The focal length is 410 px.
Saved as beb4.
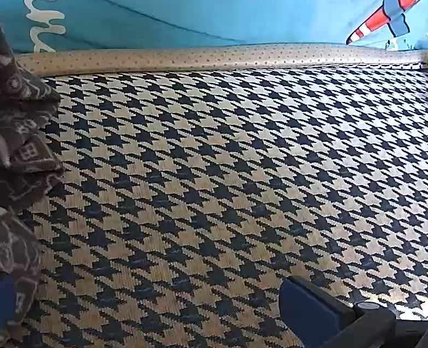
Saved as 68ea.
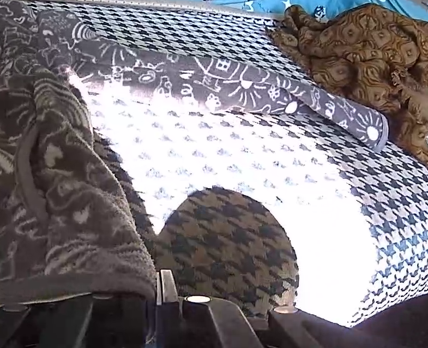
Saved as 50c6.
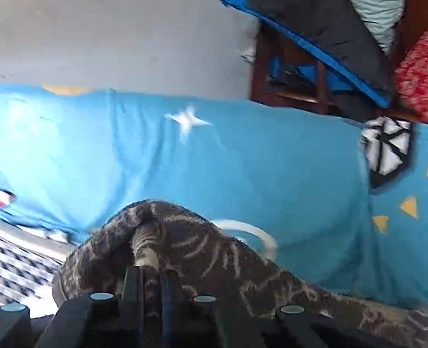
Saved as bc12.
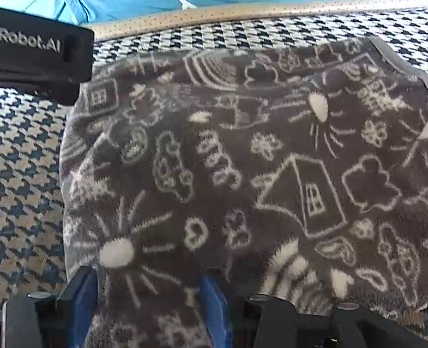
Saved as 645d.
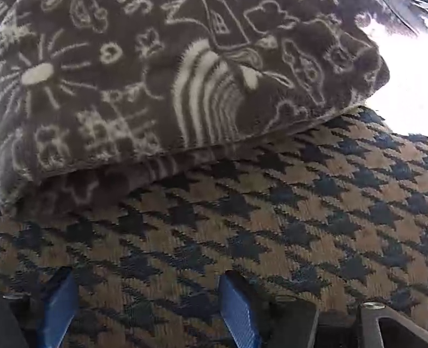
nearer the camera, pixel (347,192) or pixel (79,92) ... Pixel (79,92)
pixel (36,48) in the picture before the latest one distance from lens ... 11 cm
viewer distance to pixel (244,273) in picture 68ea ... 28 cm
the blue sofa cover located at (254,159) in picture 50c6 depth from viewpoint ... 40 cm
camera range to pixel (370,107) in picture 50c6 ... 119 cm
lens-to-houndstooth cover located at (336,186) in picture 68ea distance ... 38 cm
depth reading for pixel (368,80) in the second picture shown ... 52 cm
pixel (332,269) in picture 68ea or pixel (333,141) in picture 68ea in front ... Pixel (332,269) in picture 68ea
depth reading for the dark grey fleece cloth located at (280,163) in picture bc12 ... 18 cm
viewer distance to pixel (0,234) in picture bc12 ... 27 cm
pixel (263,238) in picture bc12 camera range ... 16 cm
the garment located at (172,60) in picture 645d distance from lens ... 17 cm
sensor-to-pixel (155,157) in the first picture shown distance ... 32 cm
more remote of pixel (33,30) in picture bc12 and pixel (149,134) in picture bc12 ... Pixel (149,134) in picture bc12
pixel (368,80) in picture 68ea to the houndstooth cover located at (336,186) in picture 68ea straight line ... 21 cm
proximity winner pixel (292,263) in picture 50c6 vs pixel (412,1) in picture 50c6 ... Pixel (292,263) in picture 50c6
